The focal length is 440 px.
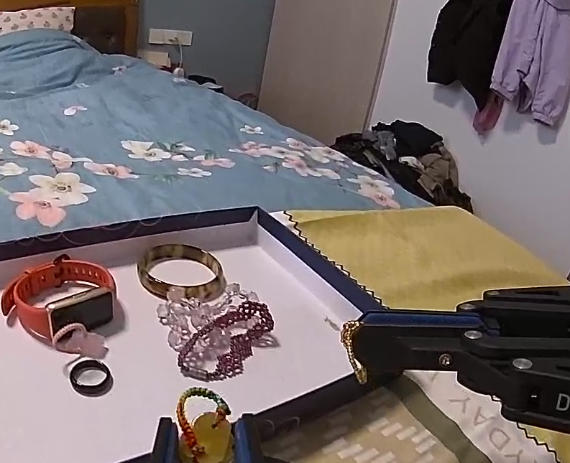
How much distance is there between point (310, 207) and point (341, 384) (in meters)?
0.507

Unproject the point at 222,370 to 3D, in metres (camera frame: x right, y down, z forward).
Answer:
(-0.035, 0.078, 0.240)

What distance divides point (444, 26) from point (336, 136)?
907 mm

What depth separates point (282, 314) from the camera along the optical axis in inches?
12.09

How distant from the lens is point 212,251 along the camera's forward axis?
360mm

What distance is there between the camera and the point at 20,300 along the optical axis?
0.225m

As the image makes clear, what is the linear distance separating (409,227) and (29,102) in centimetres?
104.8

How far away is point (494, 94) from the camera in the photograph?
154.8 centimetres

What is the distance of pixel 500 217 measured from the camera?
166.0 cm

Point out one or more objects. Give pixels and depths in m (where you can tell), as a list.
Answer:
- horn-coloured bangle (182, 278)
- orange watch (63, 300): 0.222 m
- yellow amber pendant (210, 455): 0.115 m
- pink charm (81, 344): 0.221 m

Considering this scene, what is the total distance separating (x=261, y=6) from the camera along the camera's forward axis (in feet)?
8.227

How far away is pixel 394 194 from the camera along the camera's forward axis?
2.973 ft

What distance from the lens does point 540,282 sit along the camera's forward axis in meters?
0.484

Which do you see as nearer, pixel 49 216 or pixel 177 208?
pixel 49 216

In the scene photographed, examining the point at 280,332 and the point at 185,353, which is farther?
the point at 280,332

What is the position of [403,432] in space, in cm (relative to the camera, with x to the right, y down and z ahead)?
(7.4, 11.3, 23.4)

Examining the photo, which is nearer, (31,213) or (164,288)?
(164,288)

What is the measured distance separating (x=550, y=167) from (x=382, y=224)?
1.359m
